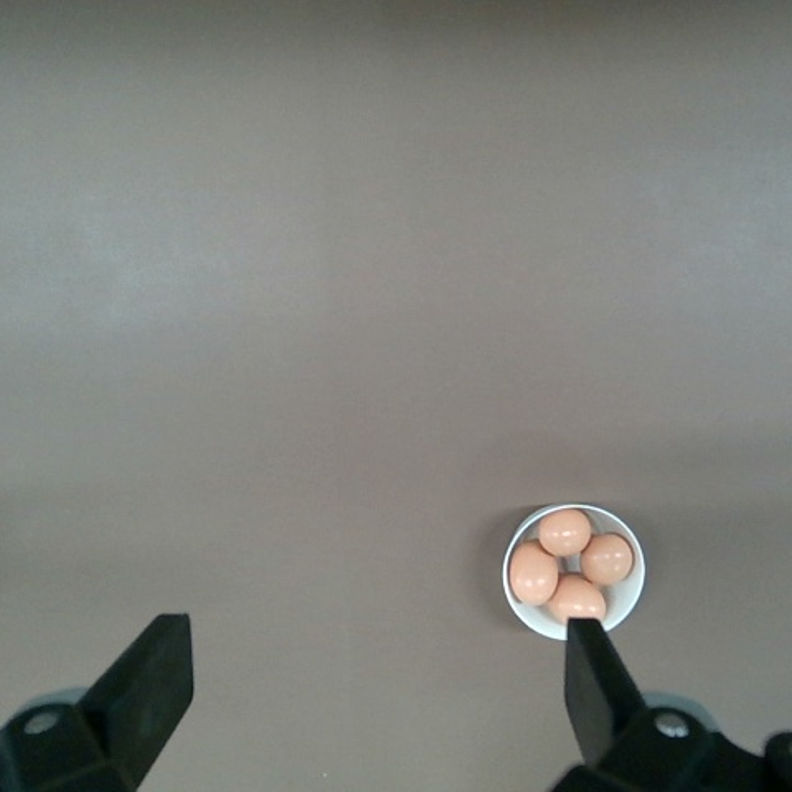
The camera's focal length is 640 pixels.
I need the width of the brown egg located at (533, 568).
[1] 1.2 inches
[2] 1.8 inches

2

